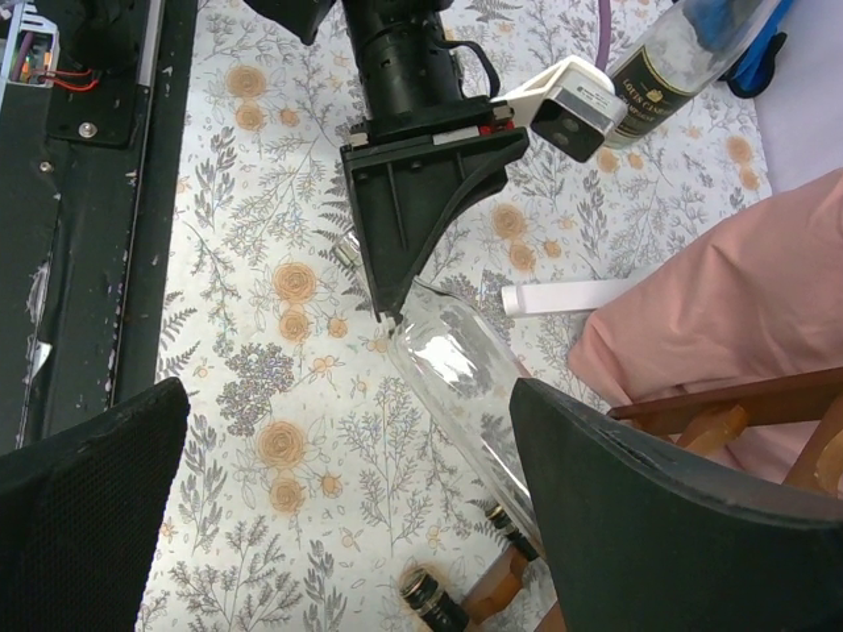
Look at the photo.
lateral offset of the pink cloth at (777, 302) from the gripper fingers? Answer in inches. About 11 inches right, I think.
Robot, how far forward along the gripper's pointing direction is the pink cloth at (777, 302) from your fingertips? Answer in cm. Roughly 17 centimetres.
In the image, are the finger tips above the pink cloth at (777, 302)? No.
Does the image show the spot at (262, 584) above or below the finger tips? In the image, the spot at (262, 584) is below the finger tips.
